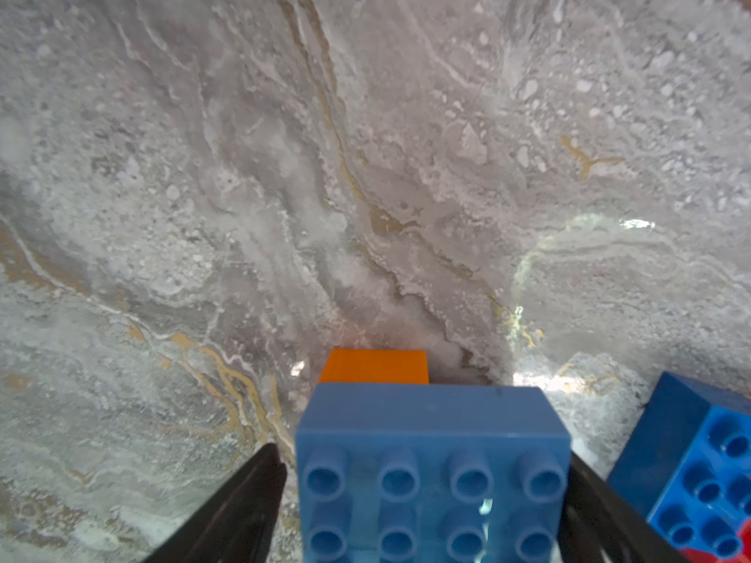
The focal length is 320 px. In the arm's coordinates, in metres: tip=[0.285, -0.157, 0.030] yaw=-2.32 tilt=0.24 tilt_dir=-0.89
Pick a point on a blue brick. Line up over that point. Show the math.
Blue brick: pixel (432, 439)
Going straight down, the gripper lands at: (414, 455)
Offset right in the image ≈ 0.004 m
Offset up in the image ≈ 0.019 m
Image right, in the arm's axes = (cos(yaw), sin(yaw)) = (cos(-2.32), sin(-2.32)) = (-0.681, -0.732)
Image up, in the arm's axes = (-sin(yaw), cos(yaw)) = (0.732, -0.681)
Move = offset right * image right + offset up * image up = 0.004 * (-0.681, -0.732) + 0.019 * (0.732, -0.681) = (0.011, -0.016) m
New position = tip + move = (0.285, -0.157) + (0.011, -0.016) = (0.296, -0.173) m
Length of the move = sqrt(0.011^2 + (-0.016)^2) = 0.019 m
Lined up before the move (within 0.02 m)? 0.019 < 0.02, so yes
